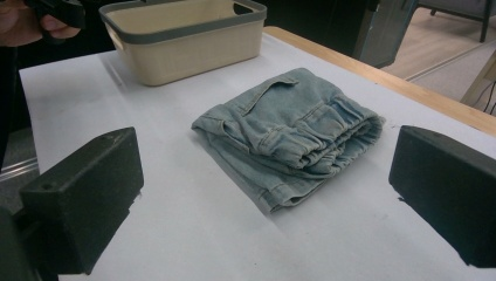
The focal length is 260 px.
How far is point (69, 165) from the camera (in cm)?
6.4
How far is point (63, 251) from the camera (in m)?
0.058
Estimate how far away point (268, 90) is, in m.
0.324
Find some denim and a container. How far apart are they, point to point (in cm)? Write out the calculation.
Denim: at (290, 131), depth ≈ 26.6 cm
Container: at (179, 38), depth ≈ 39.1 cm
Offset across the image ≈ 21.1 cm
Depth offset = 39.1 - 26.6 = 12.5 cm
Straight-line distance = √(offset across the image² + depth offset²) = √(21.1² + 12.5²) = 24.5 cm
